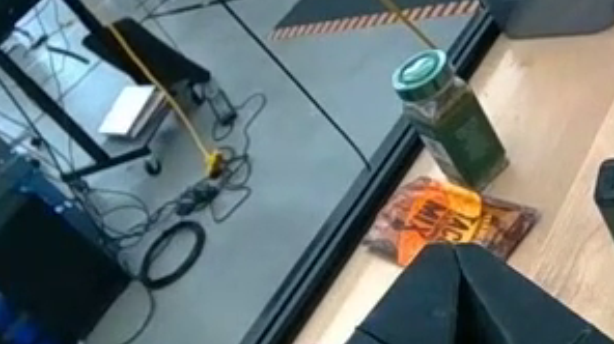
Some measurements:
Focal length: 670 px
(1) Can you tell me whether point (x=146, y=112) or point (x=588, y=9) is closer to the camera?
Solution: Point (x=588, y=9).
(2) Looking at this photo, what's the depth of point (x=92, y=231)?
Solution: 2.66 metres.
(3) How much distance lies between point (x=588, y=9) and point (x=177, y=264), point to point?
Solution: 2.13 metres.
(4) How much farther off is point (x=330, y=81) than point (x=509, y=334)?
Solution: 2.82 metres.
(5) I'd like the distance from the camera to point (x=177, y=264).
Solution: 2.52 metres.
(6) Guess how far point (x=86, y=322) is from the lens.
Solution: 2.53 metres.
